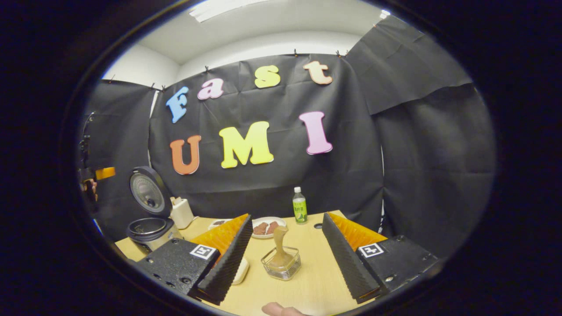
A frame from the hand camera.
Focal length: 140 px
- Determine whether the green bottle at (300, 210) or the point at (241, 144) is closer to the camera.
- the green bottle at (300, 210)
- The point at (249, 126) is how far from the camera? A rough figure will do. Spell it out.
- nine hundred fourteen millimetres
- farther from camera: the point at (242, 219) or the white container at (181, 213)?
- the white container at (181, 213)
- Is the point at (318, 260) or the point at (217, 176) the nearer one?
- the point at (318, 260)
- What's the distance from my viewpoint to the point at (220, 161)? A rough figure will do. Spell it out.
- eight hundred ninety-two millimetres
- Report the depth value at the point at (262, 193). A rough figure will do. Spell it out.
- eight hundred sixty millimetres
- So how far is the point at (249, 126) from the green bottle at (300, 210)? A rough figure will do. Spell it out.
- six hundred eighty-two millimetres
